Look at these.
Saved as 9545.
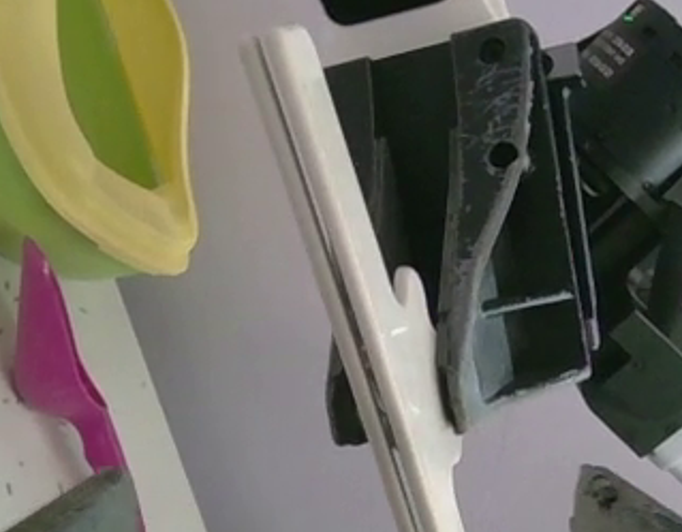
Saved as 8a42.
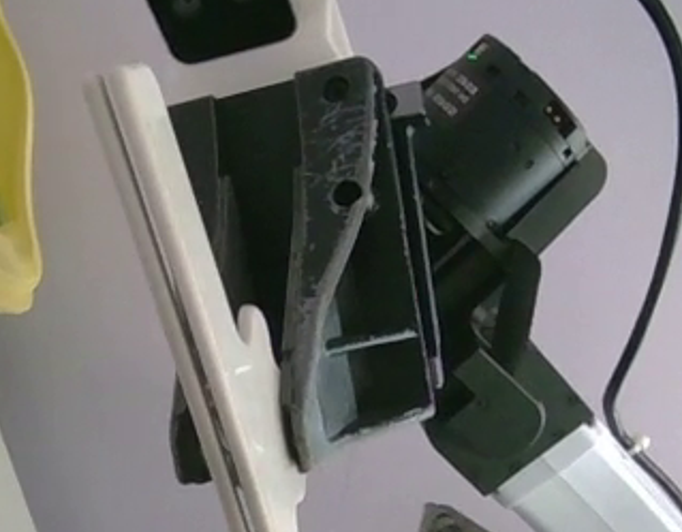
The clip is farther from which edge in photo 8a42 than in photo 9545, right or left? Right
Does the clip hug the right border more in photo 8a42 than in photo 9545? No
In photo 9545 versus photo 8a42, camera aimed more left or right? Left
